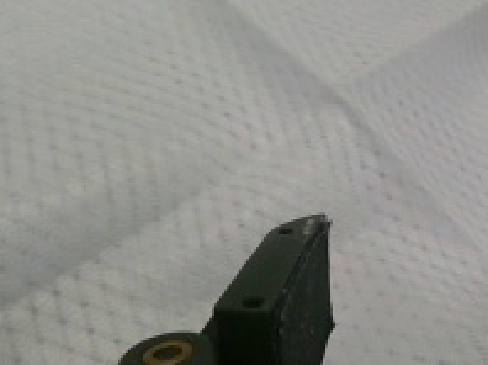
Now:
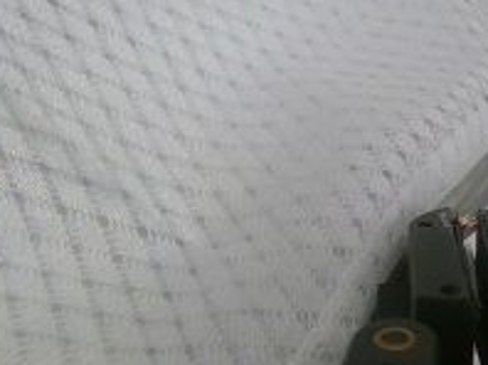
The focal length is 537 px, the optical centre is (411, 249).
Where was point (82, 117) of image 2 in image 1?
[418, 180]
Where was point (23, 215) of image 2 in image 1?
[395, 229]
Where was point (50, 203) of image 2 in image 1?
[406, 224]
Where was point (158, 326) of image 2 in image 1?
[460, 296]
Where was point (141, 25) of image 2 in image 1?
[442, 132]
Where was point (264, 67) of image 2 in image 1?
out of view
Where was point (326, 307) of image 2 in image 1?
out of view
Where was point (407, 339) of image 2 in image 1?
on the gripper
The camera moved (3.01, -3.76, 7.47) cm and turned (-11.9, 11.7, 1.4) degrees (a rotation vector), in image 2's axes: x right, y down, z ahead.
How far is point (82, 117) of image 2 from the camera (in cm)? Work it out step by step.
In image 1: (418, 180)
Lens distortion: small
With the camera's turn undone = (418, 180) rotated by (11.9, -11.7, -1.4) degrees = (301, 60)
Parallax in x = 301 - 82 = 219 px
Pixels from centre = 301 - 411 = -110 px
Depth = (focal length · move right - pixels from centre · move ahead) / parallax = (537 · 3.01 - (-110) · 7.47) / 219 = (1616.37 - (-821.7)) / 219 = 2438.07 / 219 = 11.1 cm
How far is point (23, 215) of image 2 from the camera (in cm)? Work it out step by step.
In image 1: (395, 229)
Lens distortion: too large to triangulate
Estimated depth ≈ 10.1 cm
